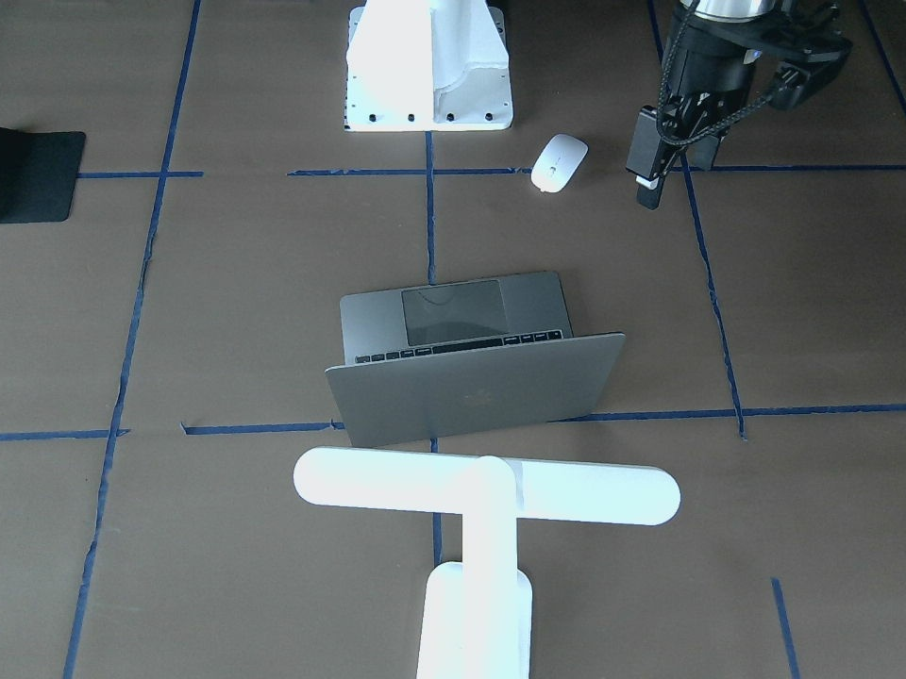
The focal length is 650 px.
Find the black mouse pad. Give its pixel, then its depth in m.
(14, 176), 0.959 m
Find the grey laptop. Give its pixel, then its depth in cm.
(438, 362), 65.3 cm
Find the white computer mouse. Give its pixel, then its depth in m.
(559, 160), 0.986 m
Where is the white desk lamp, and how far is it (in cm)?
(477, 618), 42.2 cm
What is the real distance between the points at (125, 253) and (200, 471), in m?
0.346
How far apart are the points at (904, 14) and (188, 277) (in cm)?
132.0
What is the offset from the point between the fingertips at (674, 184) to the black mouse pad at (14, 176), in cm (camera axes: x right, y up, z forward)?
-87.5, 9.0, 32.1
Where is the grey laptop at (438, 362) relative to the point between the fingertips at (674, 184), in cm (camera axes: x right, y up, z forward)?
-23.2, -17.5, 1.5
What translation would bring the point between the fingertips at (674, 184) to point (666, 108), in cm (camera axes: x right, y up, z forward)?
-3.6, 3.8, -9.9
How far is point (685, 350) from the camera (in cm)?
89.1
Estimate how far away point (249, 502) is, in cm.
78.5
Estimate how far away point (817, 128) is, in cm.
107.0
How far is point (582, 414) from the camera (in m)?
0.842
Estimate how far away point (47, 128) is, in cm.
100.1
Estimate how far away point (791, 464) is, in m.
0.836
